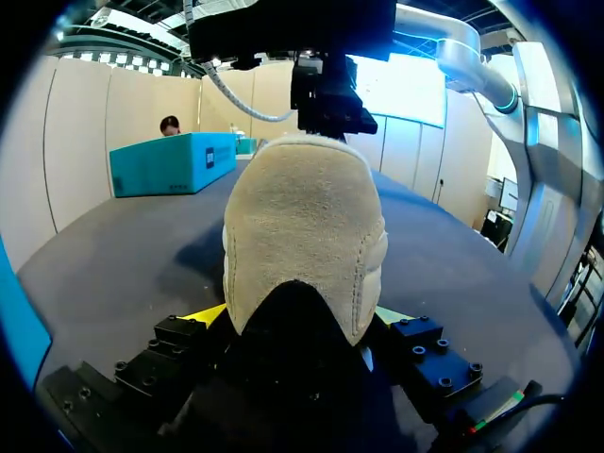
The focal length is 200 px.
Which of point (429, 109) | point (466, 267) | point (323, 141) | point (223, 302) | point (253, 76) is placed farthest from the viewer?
point (253, 76)

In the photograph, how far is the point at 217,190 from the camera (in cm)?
44.1

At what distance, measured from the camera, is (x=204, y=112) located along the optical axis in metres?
2.222

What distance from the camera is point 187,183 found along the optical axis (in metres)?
0.392

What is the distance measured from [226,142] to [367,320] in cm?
65.5

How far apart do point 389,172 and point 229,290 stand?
2.305 metres

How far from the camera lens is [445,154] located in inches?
70.18

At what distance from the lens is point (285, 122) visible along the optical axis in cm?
209.4

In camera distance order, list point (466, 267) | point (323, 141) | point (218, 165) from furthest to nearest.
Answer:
1. point (218, 165)
2. point (466, 267)
3. point (323, 141)

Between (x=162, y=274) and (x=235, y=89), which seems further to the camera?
(x=235, y=89)

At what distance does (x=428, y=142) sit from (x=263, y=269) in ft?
8.301

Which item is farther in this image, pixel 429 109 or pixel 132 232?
pixel 429 109

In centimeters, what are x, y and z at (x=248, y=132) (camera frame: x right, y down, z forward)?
(-64.9, -124.6, 224.6)

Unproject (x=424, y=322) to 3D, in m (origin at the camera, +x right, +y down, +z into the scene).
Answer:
(0.055, 0.040, 0.069)

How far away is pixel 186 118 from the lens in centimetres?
211.1

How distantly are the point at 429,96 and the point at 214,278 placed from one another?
1881 mm

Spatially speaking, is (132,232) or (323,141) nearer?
(323,141)

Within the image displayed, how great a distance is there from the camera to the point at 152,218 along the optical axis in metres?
0.280

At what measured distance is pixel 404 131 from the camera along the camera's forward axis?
175.9 cm

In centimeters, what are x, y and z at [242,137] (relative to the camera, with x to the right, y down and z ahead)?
(-57.9, -93.8, 177.9)

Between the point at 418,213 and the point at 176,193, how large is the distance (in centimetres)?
55.5

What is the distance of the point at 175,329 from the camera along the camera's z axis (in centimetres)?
6.1

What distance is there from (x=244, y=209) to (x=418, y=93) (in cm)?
184.8
